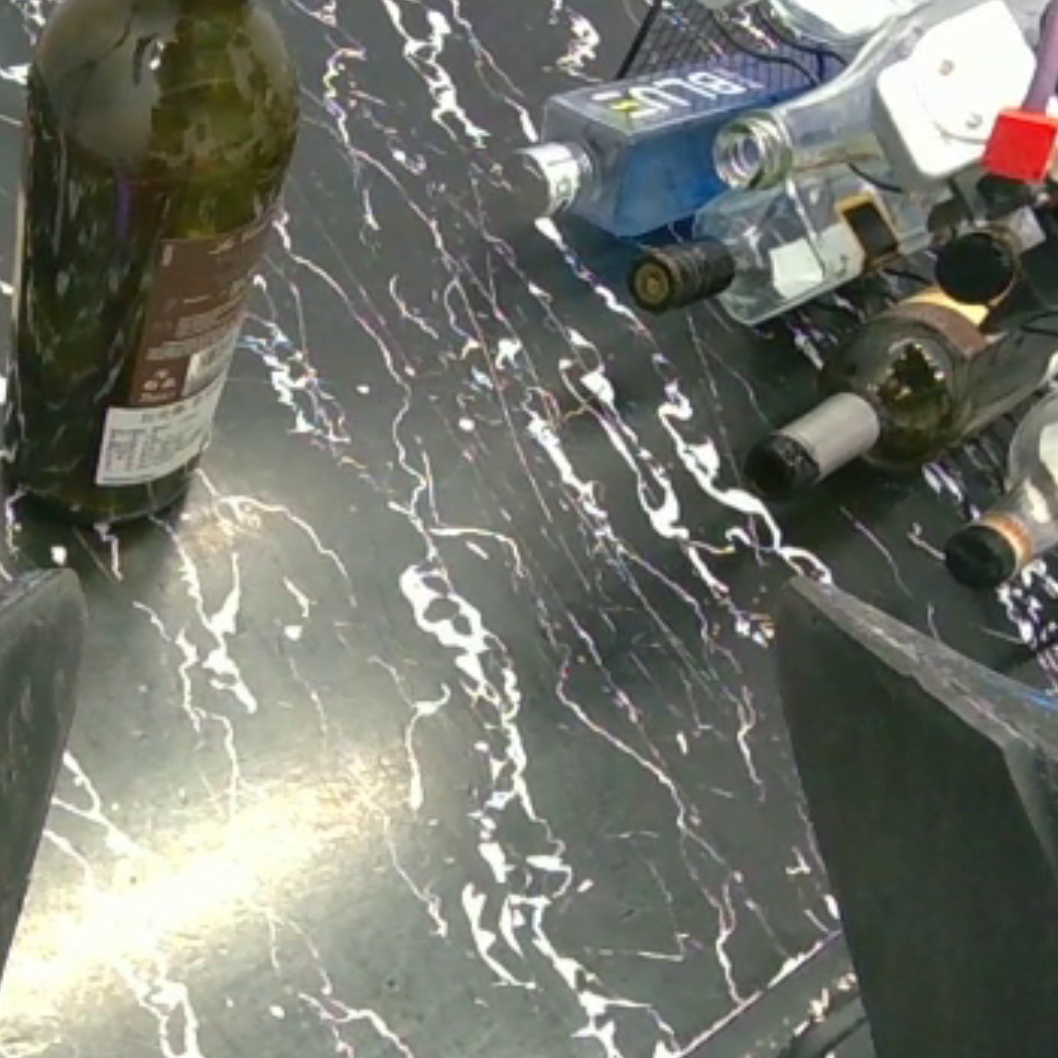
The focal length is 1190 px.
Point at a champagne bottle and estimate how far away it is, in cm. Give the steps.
Pixel: (920, 376)
Opposite edges: (857, 331), (938, 458)
Size in the image = sqrt((938 - 857)^2 + (458 - 331)^2) = 151 px
Real size ≈ 7.1 cm
Distance from the camera = focal length * real size / size in the image = 1190 * 7.1 / 151 = 56.0 cm
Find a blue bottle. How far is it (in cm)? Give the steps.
Pixel: (624, 155)
Opposite edges: (638, 76), (670, 224)
Size in the image = sqrt((670 - 638)^2 + (224 - 76)^2) = 151 px
Real size ≈ 7.7 cm
Distance from the camera = focal length * real size / size in the image = 1190 * 7.7 / 151 = 60.7 cm
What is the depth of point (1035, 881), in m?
0.086
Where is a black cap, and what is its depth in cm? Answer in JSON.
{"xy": [678, 276], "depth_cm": 53.2}
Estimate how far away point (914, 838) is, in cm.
10.8
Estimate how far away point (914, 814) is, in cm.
10.8
